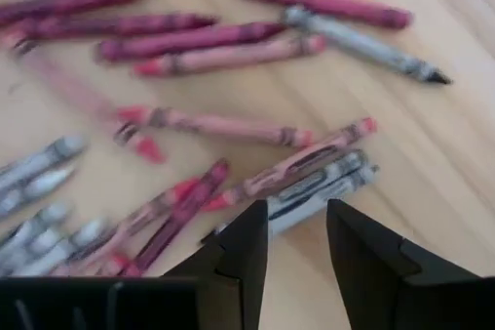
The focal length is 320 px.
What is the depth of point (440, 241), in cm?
16.0
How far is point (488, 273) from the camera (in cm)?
16.1
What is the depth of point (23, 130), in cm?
14.8
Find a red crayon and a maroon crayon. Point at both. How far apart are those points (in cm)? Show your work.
Red crayon: at (146, 47), depth ≈ 14.7 cm
Maroon crayon: at (55, 27), depth ≈ 14.5 cm
Gap across the image ≈ 4.3 cm
Depth gap = 14.7 − 14.5 = 0.2 cm
Straight-line distance = √(gap across the image² + depth gap²) = √(4.3² + 0.2²) = 4.3 cm
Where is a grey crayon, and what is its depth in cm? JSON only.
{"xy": [68, 145], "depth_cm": 14.5}
